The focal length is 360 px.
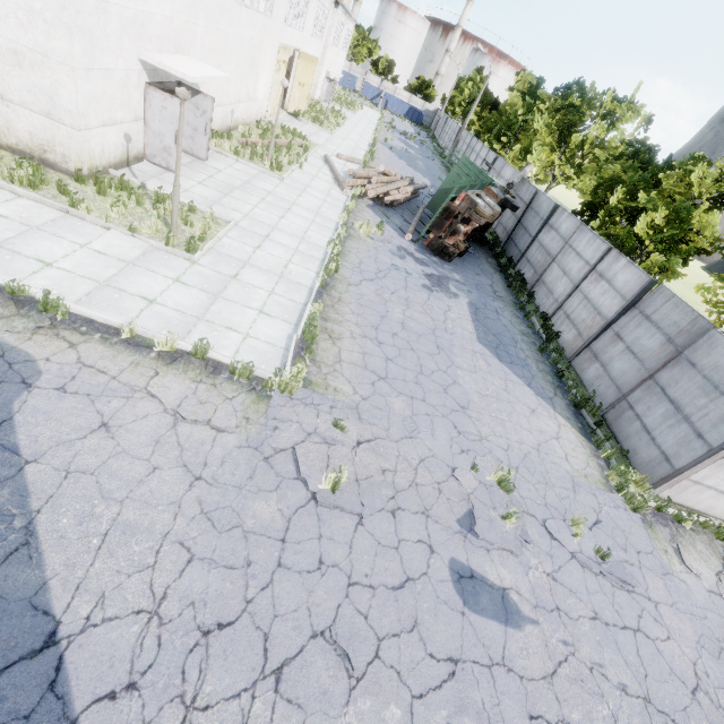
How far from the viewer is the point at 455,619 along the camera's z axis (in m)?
5.27

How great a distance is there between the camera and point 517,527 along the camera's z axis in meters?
6.91

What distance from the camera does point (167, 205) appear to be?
1024cm

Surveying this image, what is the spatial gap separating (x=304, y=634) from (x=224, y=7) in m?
19.8

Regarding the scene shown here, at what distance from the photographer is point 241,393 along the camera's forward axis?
6.75m

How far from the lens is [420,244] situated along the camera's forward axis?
17141 mm

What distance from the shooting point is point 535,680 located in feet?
16.7

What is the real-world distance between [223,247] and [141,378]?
17.7 ft

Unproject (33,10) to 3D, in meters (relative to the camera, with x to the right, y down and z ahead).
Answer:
(-7.05, -7.54, 7.77)

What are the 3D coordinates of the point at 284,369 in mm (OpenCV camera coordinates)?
(-1636, 155, 7641)

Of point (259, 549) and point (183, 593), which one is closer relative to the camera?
point (183, 593)

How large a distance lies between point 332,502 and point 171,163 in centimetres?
1254

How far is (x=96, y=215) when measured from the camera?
9.02 m

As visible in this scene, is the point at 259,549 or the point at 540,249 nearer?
the point at 259,549

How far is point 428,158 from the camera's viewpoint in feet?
131

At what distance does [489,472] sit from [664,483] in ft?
16.9

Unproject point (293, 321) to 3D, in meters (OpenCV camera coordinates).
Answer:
(-1.69, -0.99, 8.96)

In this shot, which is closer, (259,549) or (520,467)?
(259,549)

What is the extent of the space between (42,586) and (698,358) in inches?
536

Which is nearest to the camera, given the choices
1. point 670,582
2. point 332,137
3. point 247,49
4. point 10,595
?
point 10,595

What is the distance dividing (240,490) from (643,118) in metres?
29.5

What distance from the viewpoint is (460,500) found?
6.90 m

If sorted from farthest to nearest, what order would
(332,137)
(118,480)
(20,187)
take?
(332,137) > (20,187) > (118,480)
